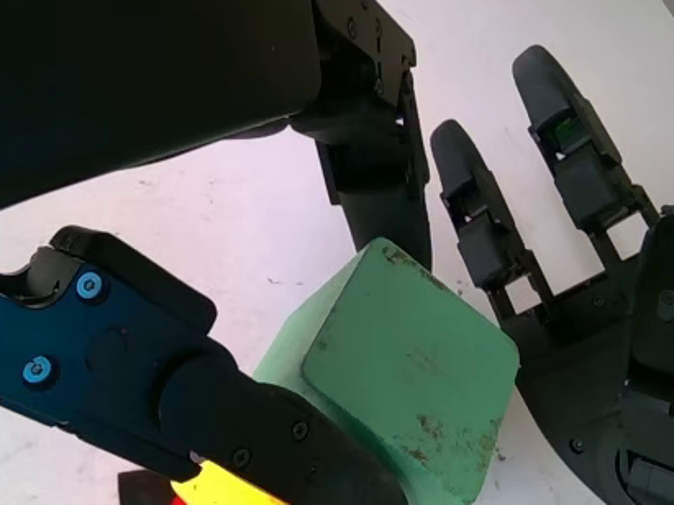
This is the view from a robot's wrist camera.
How far back from the surface at 263,272 is the surface at 496,153 along the optical axis?

17.5 centimetres

Need depth of the surface at 551,245 from the camera.

45.2 centimetres

Estimate the true distance between the surface at 133,194 and the surface at 496,153.

28.3 centimetres

Depth check: is the surface at 133,194 in front of the surface at 277,192 from the camera's point of view? (Y/N)

Y

What's the depth to the surface at 551,18?

62.8 centimetres

